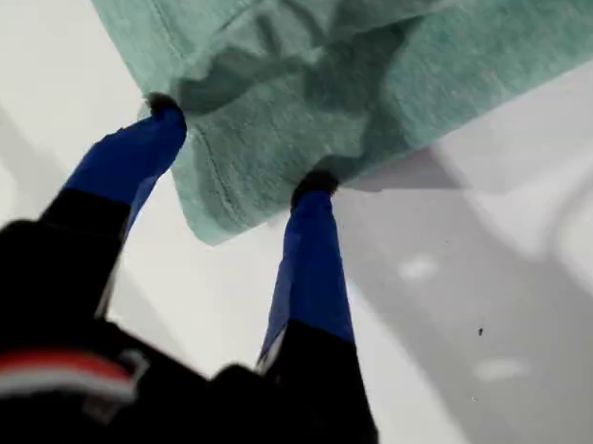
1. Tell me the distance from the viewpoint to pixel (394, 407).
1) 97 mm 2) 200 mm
2
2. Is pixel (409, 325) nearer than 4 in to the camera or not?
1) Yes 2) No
2
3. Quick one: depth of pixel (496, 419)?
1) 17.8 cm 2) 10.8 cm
1
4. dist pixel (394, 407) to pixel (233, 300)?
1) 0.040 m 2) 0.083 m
2
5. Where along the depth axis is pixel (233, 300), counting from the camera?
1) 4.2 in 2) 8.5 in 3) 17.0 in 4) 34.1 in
2
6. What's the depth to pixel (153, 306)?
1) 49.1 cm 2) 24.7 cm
2
